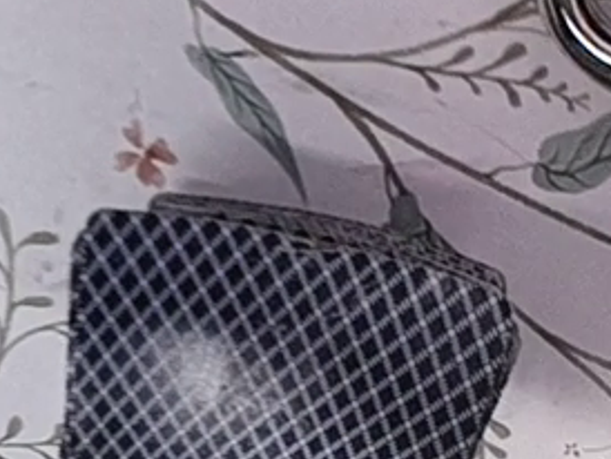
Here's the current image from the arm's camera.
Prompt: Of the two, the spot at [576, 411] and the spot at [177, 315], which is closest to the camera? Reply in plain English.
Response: The nearer one is the spot at [177, 315].

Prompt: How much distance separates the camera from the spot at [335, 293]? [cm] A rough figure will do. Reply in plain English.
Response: It's roughly 11 cm from the lens.

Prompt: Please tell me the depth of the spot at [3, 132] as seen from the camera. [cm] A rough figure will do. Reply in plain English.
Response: Somewhere near 13 cm.

